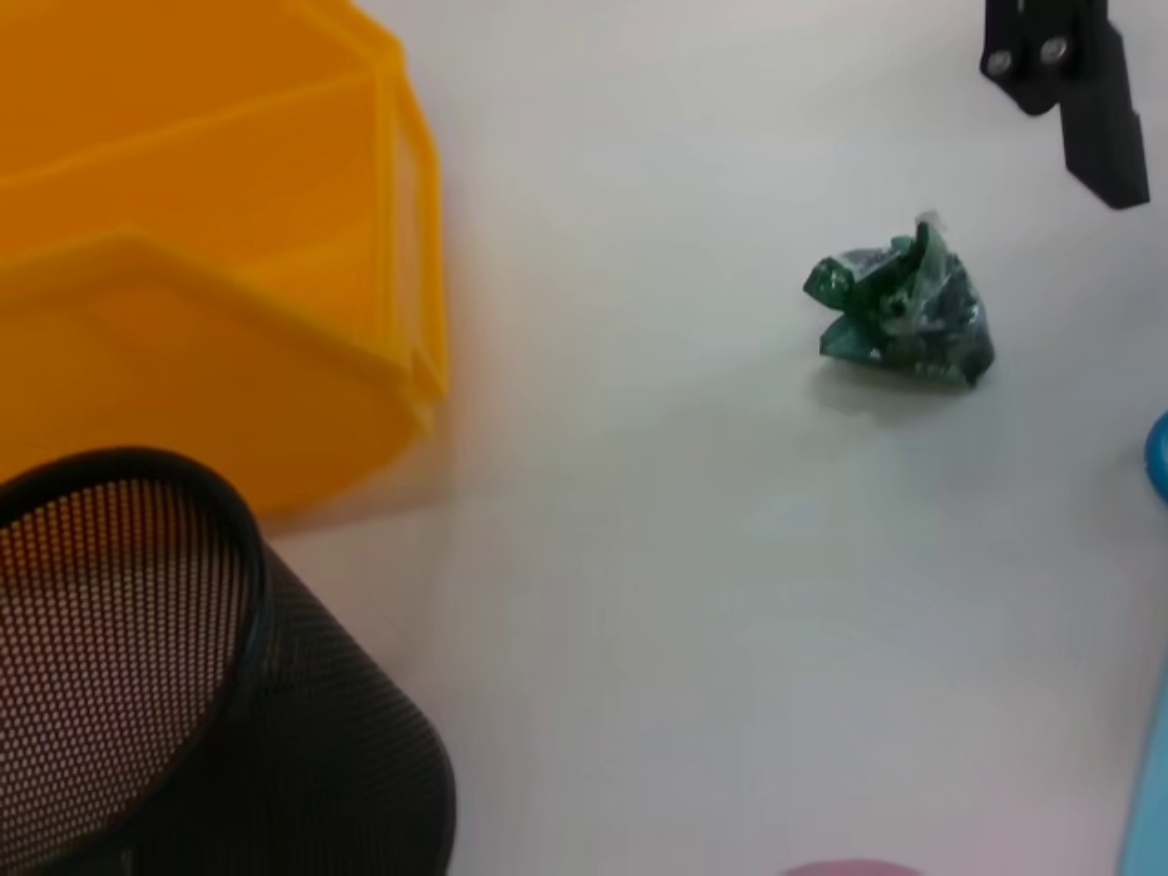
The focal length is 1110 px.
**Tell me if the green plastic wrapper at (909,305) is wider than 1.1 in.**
yes

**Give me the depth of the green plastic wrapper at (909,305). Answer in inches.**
approximately 11.1 in

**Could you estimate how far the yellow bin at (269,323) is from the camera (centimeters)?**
approximately 25.3 cm

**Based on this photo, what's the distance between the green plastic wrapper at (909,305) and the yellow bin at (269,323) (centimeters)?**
approximately 15.7 cm

